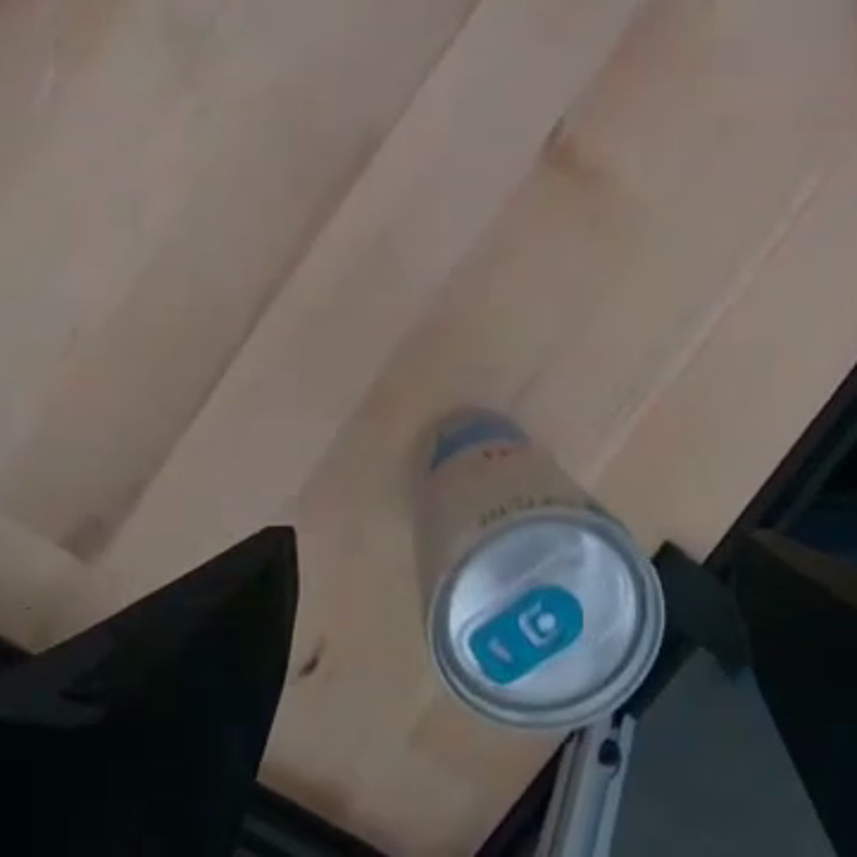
left/right shift for the can near (x=541, y=586): 0.9 centimeters to the right
the can near (x=541, y=586) forward offset from the gripper tips along the tool axis: 5.1 centimeters
Tool tip up/down in camera frame to the can near (x=541, y=586): Down
